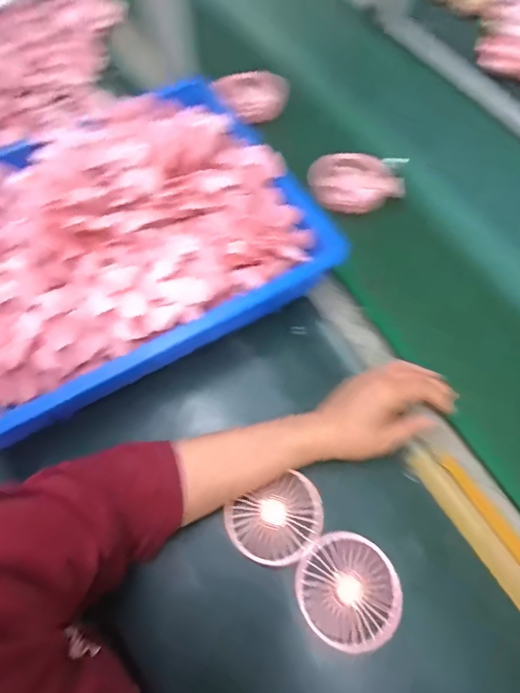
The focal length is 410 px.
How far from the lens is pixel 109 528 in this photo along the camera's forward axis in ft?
1.03

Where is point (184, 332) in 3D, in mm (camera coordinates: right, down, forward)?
(-74, -13, 400)

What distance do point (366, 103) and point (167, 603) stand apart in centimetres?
73.8

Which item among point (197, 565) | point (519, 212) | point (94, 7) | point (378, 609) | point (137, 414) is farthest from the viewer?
point (94, 7)

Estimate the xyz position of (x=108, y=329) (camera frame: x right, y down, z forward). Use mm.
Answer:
(-150, -16, 408)

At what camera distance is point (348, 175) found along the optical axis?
1.793ft

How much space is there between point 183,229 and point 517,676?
0.55m

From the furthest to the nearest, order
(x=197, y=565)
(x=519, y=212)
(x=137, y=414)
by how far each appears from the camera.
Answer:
(x=519, y=212), (x=137, y=414), (x=197, y=565)

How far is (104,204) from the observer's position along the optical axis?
0.48m

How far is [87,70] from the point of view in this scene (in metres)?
0.77

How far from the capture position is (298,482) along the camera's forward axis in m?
0.40

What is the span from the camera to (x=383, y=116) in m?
0.67

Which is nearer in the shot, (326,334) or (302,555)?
(302,555)

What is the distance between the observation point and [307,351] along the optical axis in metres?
0.50

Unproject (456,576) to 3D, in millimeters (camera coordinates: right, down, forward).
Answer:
(189, 221, 394)

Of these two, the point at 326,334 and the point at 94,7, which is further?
the point at 94,7

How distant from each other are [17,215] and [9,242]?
3.5cm

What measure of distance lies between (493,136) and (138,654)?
81.8 centimetres

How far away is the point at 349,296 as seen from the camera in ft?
1.63

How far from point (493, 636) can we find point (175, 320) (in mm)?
417

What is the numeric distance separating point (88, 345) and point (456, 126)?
65.2cm

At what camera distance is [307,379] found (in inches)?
19.88

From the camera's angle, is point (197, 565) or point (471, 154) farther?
point (471, 154)
